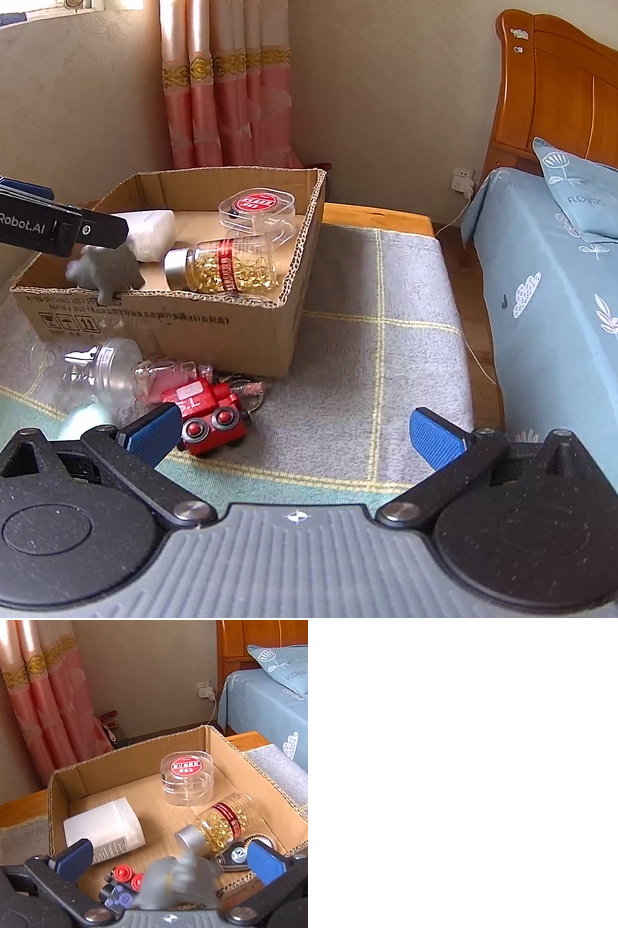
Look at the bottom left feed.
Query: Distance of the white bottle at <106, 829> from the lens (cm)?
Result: 25.9cm.
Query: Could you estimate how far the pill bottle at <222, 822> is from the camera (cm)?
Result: 24.9cm.
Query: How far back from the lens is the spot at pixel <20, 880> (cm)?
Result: 8.3cm.
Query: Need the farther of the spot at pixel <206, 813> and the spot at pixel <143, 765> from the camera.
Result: The spot at pixel <143, 765>.
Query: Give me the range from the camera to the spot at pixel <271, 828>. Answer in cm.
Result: 27.7cm.
